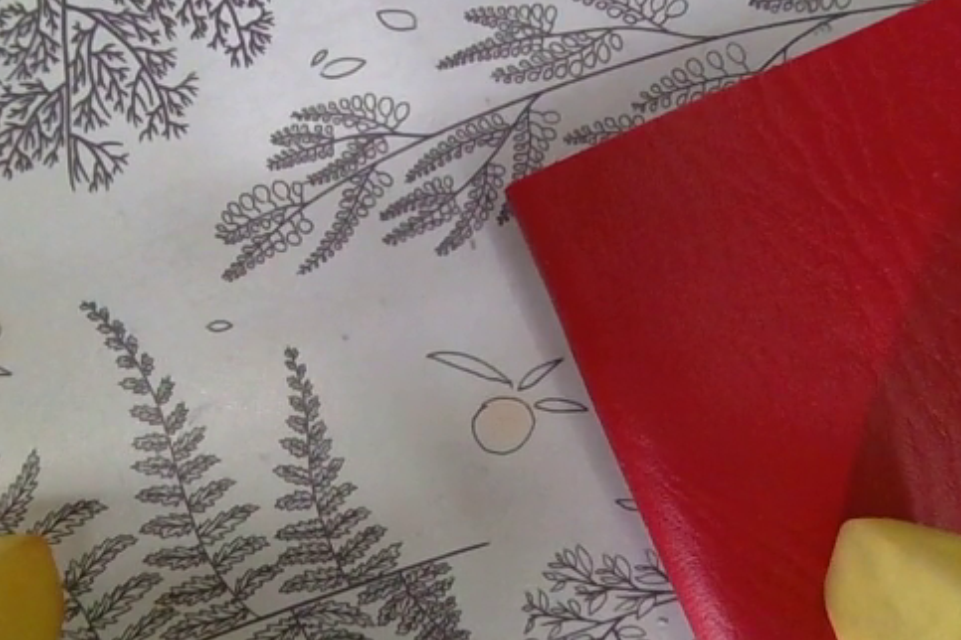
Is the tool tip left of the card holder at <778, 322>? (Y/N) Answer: Y
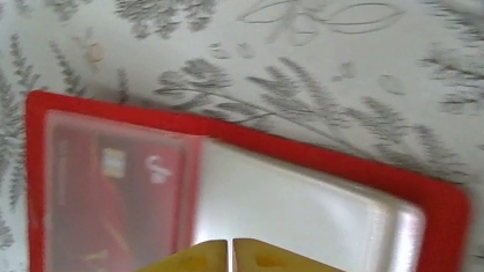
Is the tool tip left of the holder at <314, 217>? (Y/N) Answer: Y
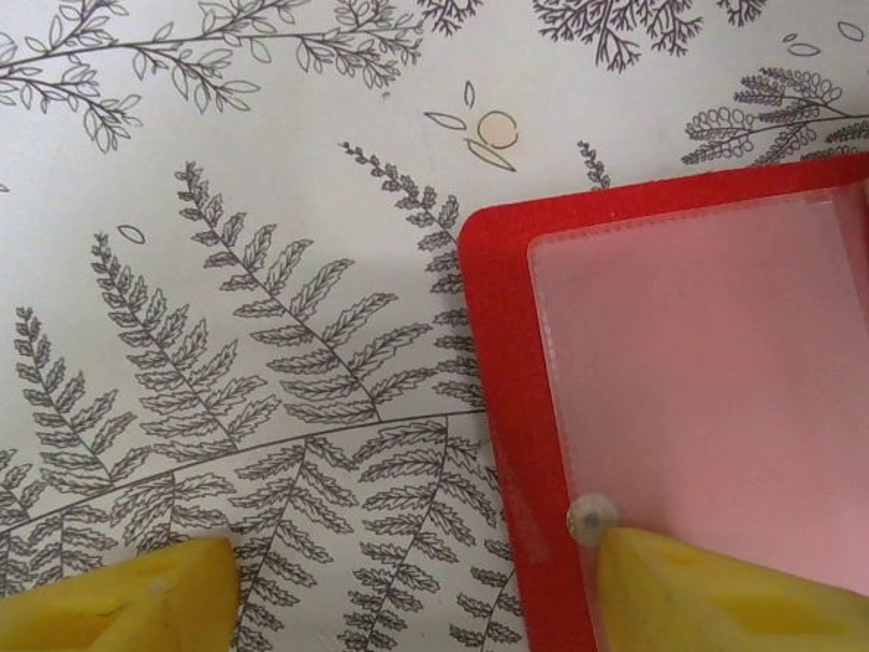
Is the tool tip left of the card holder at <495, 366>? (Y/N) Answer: Y
